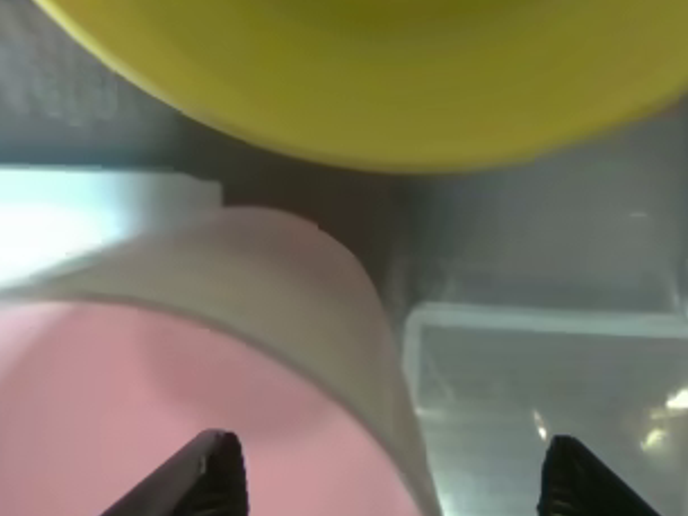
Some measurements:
Prompt: What's the depth to the pink cup @ 75,456 (cm)?
Response: 14.6

Prompt: Report the depth value at pixel 256,190. Report lengths in cm.
Response: 16.0

Prompt: What depth would a depth sensor at the camera report for pixel 298,118 (cm)?
Response: 9.1

Prompt: Pixel 258,118 is how far from the camera (cm)?
Response: 8.9

Prompt: How far from the camera would you say pixel 535,37 is (cm)?
Response: 12.1

Prompt: how far apart pixel 258,118 and pixel 71,456
Report lengths in cm.
Response: 9.0

Prompt: Is pixel 571,350 at a shallower depth than pixel 71,456? True or false?
Response: false

